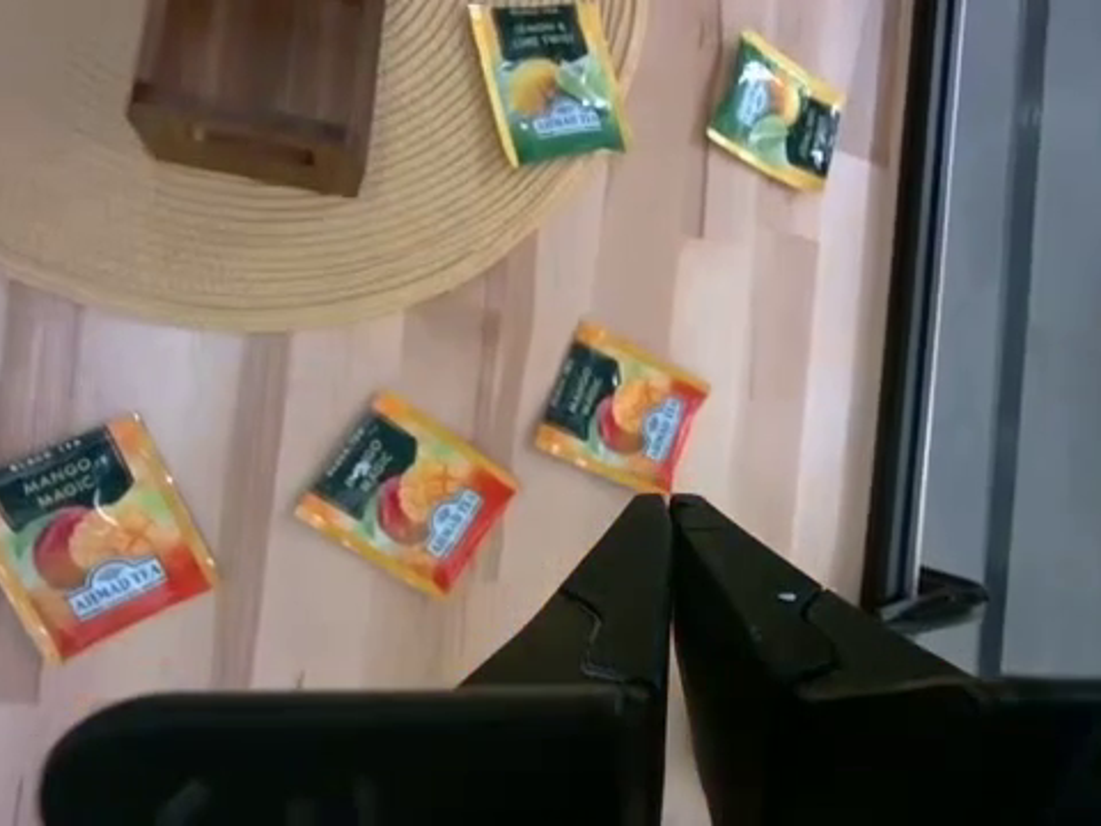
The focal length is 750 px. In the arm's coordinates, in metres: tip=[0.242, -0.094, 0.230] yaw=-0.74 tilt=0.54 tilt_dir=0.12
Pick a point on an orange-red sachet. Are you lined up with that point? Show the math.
Orange-red sachet: pixel (615, 414)
Going straight down, the gripper lands at: (437, 468)
Gap right in the image ≈ 0.086 m
Gap up in the image ≈ 0.026 m
Image right, in the arm's axes = (cos(yaw), sin(yaw)) = (cos(-0.74), sin(-0.74)) = (0.738, -0.674)
Image up, in the arm's axes = (-sin(yaw), cos(yaw)) = (0.674, 0.738)
Move = gap right × image right + gap up × image up = 0.086 × (0.738, -0.674) + 0.026 × (0.674, 0.738) = (0.081, -0.039) m
Target = tip + move = (0.242, -0.094) + (0.081, -0.039) = (0.323, -0.133) m
Distance to move = √(0.081² + (-0.039)²) = 0.090 m
Lined up (within 0.02 m)? 0.090 ≥ 0.02, so no
